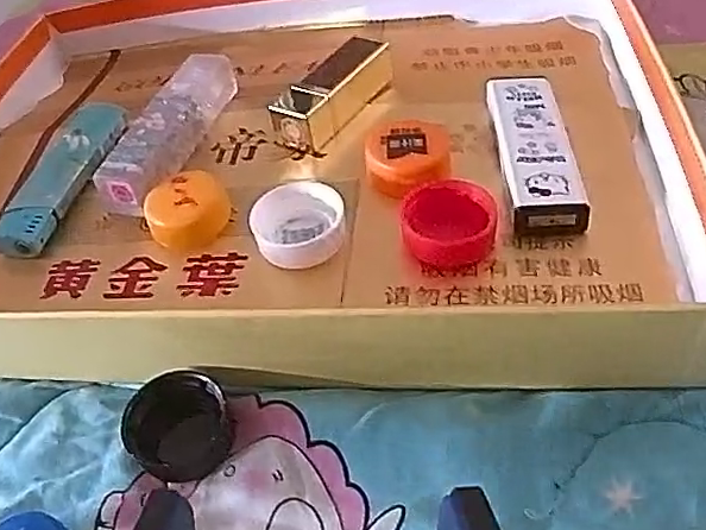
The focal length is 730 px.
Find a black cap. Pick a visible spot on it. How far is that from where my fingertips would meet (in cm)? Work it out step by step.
Where the fingertips would meet: pixel (327, 521), depth ≈ 12.9 cm
Black cap: pixel (178, 423), depth ≈ 19.2 cm
Ahead = object depth − fingertip depth = 19.2 − 12.9 = 6.3 cm
Right of the fingertips ≈ -3.9 cm
Down from the fingertips ≈ -0.9 cm
Distance = √(ahead² + right² + down²) = √(6.3² + (-3.9)² + (-0.9)²) = 7.5 cm
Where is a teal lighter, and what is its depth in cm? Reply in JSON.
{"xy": [63, 191], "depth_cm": 26.7}
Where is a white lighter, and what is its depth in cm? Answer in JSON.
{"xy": [539, 156], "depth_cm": 23.2}
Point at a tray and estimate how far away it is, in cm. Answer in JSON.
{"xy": [283, 346], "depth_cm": 18.6}
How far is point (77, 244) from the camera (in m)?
0.261
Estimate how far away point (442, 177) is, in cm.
24.4
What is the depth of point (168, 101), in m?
0.274
